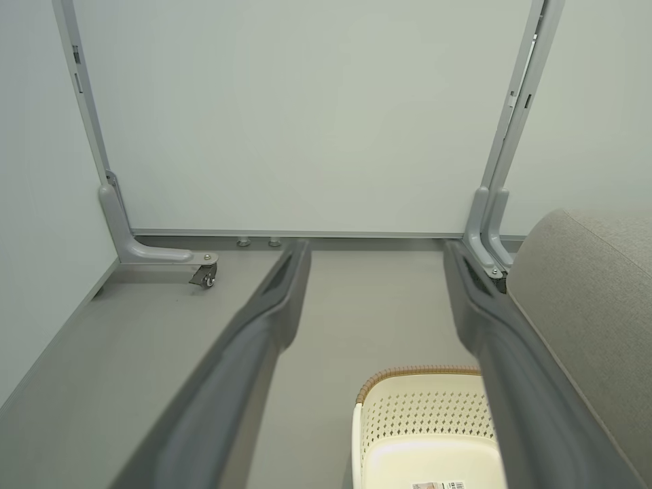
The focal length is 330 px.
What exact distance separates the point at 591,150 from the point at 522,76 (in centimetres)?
33.3

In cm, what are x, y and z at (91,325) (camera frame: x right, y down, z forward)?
(-49.4, 17.2, 75.7)

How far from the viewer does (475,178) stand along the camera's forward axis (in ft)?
2.941

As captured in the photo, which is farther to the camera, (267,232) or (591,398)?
(267,232)

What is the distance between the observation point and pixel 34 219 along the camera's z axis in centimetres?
56.7

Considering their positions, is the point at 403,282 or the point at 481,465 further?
the point at 403,282

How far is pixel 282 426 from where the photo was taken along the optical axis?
584 mm

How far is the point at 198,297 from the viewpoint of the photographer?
0.839m

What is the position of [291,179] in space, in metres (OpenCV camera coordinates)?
(-0.086, -0.168, 0.874)

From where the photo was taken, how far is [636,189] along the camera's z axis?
93.6 cm

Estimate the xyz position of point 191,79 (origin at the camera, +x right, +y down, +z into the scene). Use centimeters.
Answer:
(-28.6, -35.5, 73.4)

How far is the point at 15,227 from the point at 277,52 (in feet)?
1.826

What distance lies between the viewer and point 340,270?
3.085 ft

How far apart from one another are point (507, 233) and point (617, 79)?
1.649ft

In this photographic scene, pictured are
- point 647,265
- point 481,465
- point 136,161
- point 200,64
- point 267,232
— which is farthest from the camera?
point 267,232

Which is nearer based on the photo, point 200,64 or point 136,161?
point 200,64

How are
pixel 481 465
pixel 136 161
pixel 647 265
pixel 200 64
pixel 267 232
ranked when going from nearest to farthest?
pixel 647 265, pixel 481 465, pixel 200 64, pixel 136 161, pixel 267 232

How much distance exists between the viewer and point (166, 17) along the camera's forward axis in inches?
26.38

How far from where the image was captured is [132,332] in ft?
2.446

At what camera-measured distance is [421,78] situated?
2.465ft

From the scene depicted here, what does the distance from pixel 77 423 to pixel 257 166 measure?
60.6cm

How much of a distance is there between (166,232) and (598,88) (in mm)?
1203

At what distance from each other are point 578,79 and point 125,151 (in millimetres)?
1121
